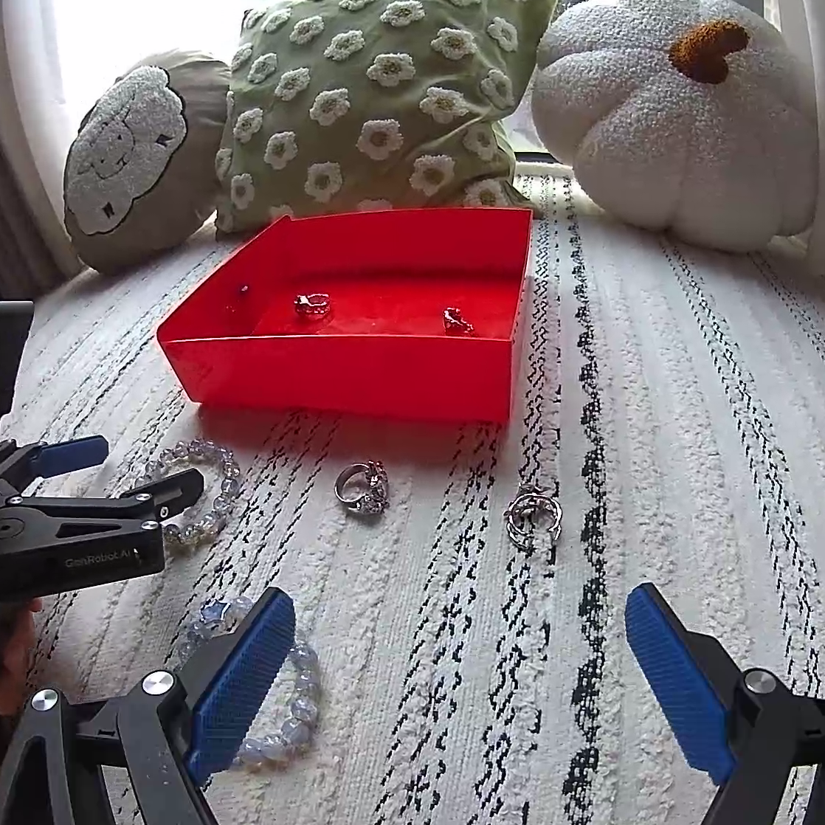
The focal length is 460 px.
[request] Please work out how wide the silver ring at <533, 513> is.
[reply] 1.0 in
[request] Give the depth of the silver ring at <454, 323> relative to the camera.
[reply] 10.5 in
